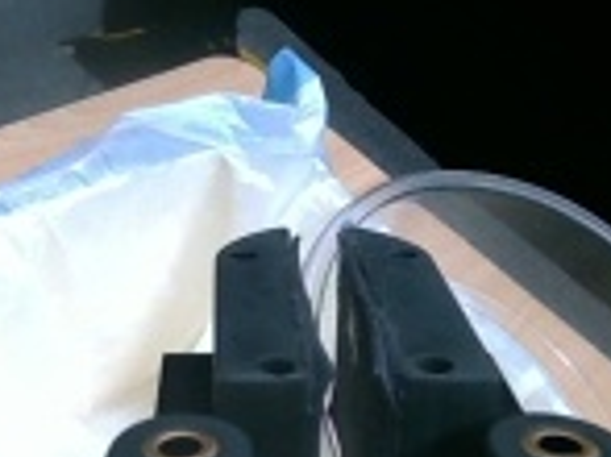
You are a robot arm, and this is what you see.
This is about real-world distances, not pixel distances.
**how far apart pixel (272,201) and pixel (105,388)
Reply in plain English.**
From pixel (272,201) to pixel (105,388) it is 9.4 centimetres.

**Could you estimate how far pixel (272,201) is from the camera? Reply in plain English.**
The estimated depth of pixel (272,201) from the camera is 28.2 centimetres.

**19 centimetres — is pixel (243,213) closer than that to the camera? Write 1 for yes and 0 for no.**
0

